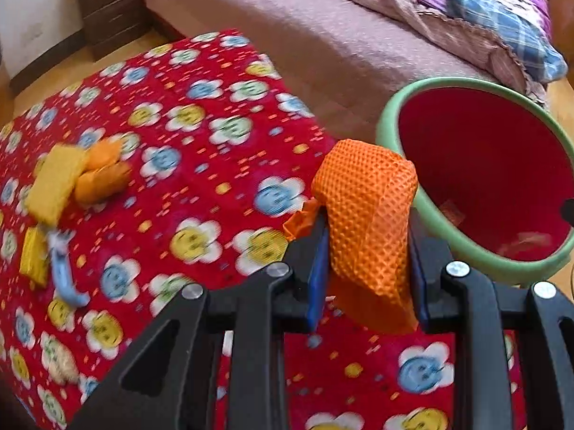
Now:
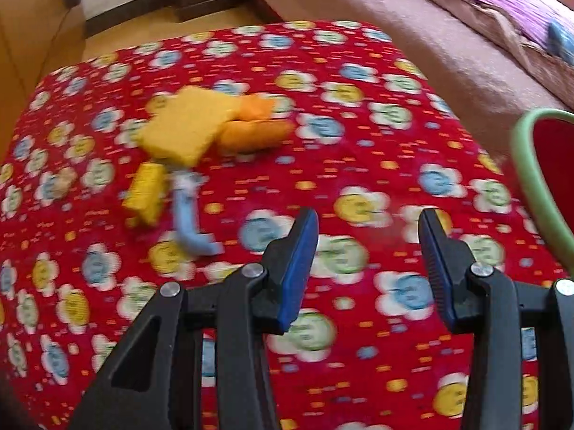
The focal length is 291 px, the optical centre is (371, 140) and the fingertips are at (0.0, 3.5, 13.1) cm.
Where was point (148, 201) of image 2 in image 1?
[31, 265]
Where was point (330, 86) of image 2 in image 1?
[174, 112]
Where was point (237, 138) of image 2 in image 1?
[85, 190]
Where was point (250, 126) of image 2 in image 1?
[94, 175]
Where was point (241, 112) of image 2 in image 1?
[89, 163]
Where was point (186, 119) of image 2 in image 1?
[49, 180]
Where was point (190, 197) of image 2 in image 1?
[63, 254]
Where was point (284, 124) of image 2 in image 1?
[123, 166]
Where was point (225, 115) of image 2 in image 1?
[74, 169]
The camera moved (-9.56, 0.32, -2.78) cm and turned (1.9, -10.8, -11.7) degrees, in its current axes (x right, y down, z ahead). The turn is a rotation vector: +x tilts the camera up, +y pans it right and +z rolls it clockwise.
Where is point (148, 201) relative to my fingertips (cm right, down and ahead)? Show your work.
Match in image 1: (31, 265)
Lens distortion: too large to triangulate
Depth ≈ 15.3 cm
Right of the camera ≈ -15.4 cm
Down from the camera ≈ 4.2 cm
Offset = (right, down, depth) − fingertips = (-15.4, 4.2, 15.3) − (0.0, 3.5, 13.1) = (-15.4, 0.7, 2.2) cm
Between the fingers? no
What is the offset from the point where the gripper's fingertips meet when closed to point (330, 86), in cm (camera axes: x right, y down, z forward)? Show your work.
Match in image 1: (174, 112)
Lens distortion: too large to triangulate
Depth ≈ 30.0 cm
Right of the camera ≈ -4.3 cm
Down from the camera ≈ -5.7 cm
Offset = (right, down, depth) − fingertips = (-4.3, -5.7, 30.0) − (0.0, 3.5, 13.1) = (-4.3, -9.2, 16.9) cm
Between the fingers? no
